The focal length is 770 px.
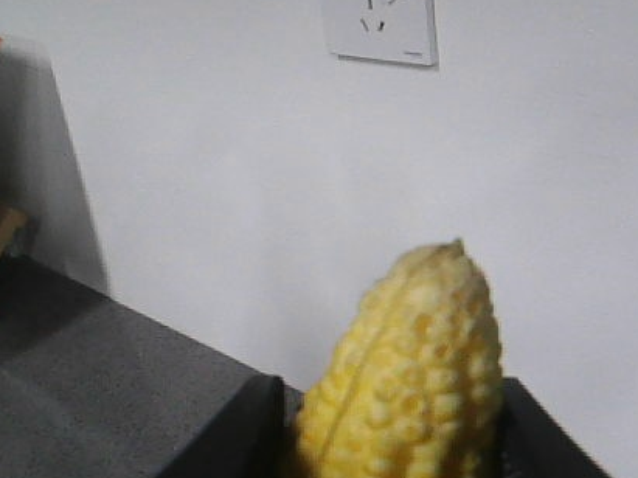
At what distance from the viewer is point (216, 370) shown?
33.15 inches

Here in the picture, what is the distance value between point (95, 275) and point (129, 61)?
348mm

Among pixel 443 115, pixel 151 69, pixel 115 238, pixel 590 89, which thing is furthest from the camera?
pixel 115 238

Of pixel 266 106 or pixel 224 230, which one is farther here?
pixel 224 230

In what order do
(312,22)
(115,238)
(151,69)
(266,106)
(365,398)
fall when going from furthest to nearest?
(115,238)
(151,69)
(266,106)
(312,22)
(365,398)

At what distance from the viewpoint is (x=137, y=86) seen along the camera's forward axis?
2.470 feet

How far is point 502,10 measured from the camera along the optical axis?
43.8cm

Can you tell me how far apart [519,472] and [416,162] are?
0.460 meters

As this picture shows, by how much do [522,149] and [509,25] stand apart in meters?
0.077

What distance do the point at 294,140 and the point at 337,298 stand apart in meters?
0.146

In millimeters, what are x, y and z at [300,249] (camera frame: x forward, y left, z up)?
(681, 16, -9)

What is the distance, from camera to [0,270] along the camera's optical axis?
109.5 cm

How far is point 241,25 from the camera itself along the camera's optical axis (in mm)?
608

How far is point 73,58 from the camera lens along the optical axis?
2.663 ft

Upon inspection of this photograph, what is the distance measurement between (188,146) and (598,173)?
0.415 metres

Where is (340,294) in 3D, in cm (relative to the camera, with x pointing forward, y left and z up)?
(66.9, -1.9, -4.8)

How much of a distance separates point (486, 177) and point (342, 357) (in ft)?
1.361

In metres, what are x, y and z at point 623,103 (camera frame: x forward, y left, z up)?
(0.409, -0.166, 0.074)

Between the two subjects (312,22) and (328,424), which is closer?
(328,424)

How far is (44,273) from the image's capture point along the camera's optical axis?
3.533 ft

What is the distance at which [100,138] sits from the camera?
33.18 inches

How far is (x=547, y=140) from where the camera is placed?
45.4cm

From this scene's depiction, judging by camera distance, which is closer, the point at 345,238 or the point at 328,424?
the point at 328,424
